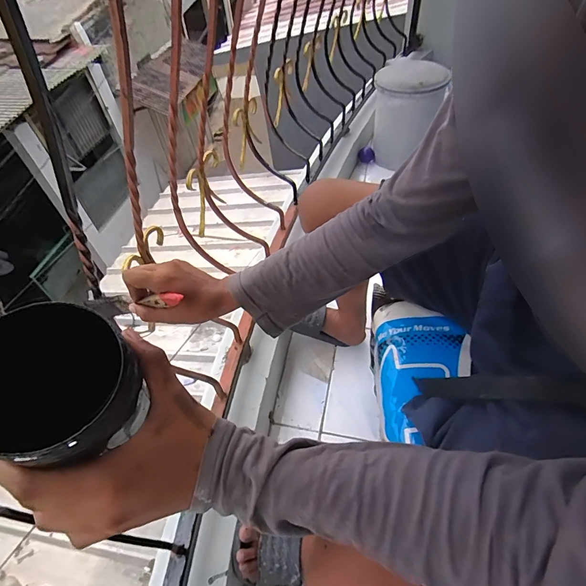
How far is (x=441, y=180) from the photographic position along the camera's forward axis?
353 mm

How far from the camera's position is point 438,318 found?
0.60 m

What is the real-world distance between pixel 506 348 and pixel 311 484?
0.901ft

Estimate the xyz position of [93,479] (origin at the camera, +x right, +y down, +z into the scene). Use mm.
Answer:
(-117, 110, 215)

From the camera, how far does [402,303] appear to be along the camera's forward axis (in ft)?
2.07

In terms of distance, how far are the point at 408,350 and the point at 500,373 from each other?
0.19 meters

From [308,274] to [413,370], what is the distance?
0.754 ft

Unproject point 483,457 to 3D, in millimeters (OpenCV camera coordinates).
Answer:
(145, 126, 280)

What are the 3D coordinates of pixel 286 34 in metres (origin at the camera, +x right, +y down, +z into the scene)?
(-0.019, -0.716, 1.014)

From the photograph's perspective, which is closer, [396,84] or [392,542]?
[392,542]

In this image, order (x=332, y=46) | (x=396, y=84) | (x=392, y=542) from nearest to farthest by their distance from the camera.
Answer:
1. (x=392, y=542)
2. (x=396, y=84)
3. (x=332, y=46)

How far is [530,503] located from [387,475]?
0.09 metres

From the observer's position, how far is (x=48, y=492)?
0.678ft

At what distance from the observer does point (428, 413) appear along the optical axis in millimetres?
434

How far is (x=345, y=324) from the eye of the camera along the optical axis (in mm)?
910

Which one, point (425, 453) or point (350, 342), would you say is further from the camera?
point (350, 342)

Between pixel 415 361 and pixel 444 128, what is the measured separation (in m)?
0.35

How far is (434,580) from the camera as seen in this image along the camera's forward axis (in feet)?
0.80

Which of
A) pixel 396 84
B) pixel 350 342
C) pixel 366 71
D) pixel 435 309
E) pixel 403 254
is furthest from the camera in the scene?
pixel 366 71

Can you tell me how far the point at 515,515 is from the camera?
23.8 centimetres

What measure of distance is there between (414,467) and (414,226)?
0.25 m

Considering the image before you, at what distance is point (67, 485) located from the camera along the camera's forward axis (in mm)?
210

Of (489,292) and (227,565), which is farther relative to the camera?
(227,565)
